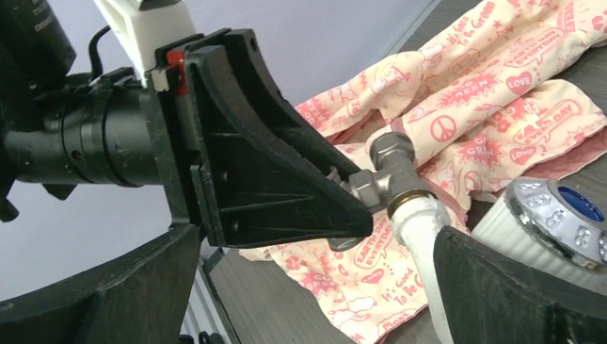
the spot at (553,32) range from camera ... 45.4 cm.
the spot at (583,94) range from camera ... 41.5 cm.
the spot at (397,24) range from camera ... 79.5 cm.
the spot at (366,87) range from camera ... 56.9 cm.
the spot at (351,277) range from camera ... 49.3 cm.
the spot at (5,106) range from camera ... 20.3 cm.
